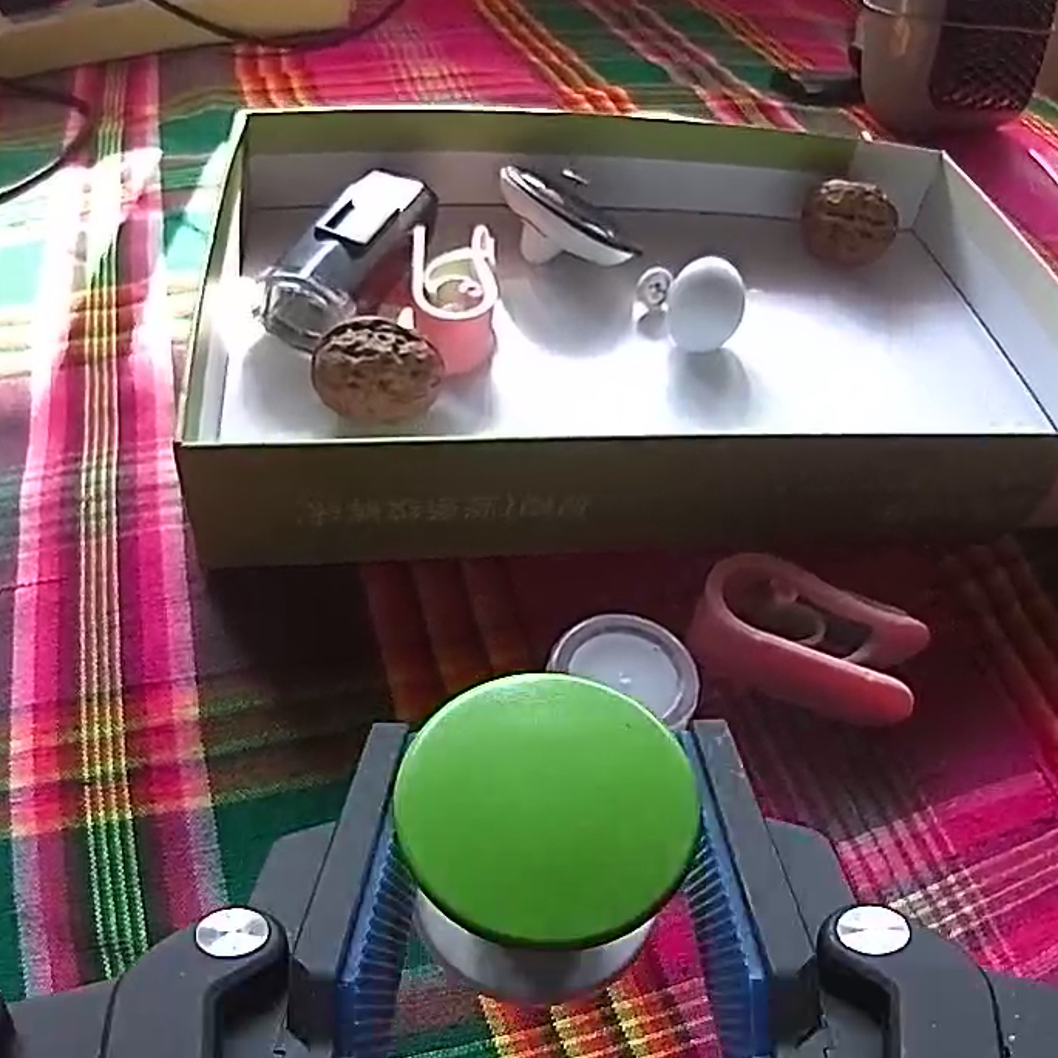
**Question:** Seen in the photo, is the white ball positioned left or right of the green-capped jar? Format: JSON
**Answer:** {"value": "right"}

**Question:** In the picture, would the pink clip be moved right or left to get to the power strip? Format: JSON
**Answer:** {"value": "left"}

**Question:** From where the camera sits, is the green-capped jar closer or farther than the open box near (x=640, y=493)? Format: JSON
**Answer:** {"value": "closer"}

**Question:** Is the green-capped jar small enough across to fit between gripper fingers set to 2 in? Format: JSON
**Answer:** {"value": true}

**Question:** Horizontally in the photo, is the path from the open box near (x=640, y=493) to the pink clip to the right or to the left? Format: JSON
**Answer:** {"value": "right"}

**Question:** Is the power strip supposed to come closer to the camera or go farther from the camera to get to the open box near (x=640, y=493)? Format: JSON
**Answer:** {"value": "closer"}

